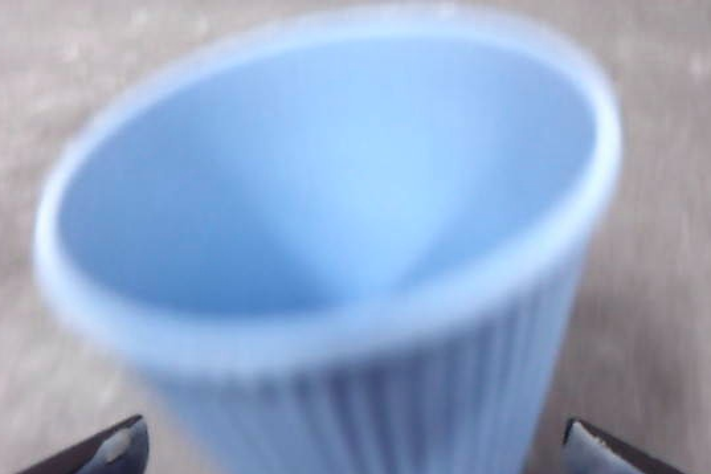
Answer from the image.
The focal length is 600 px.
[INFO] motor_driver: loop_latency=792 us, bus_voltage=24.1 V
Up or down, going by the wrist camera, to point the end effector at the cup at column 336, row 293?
up
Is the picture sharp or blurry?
Blurry overall
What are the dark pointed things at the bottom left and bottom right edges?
They are the tips of the gripper's fingers.
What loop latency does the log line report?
792 us
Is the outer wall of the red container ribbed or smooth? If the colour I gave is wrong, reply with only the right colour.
Blue
